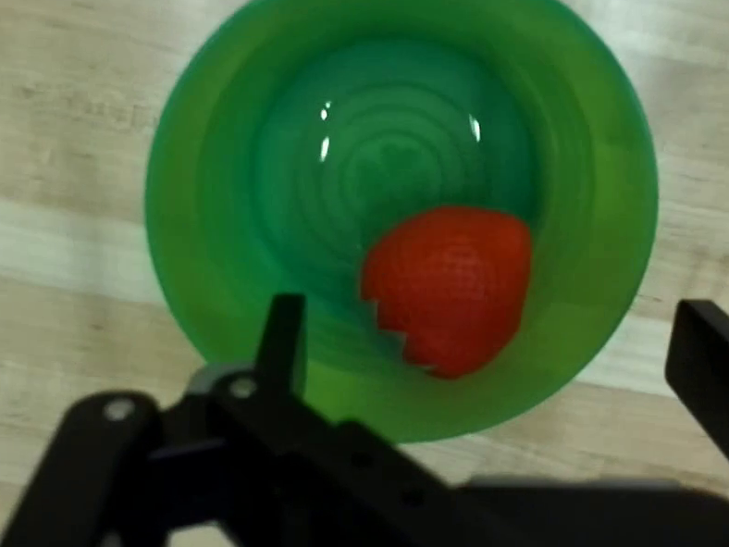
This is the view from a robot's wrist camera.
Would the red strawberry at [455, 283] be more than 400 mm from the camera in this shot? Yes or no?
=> no
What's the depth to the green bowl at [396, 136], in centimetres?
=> 19 cm
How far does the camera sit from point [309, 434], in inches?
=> 4 in
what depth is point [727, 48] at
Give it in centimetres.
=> 19 cm
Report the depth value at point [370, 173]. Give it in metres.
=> 0.20 m
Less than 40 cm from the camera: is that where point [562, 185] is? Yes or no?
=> yes
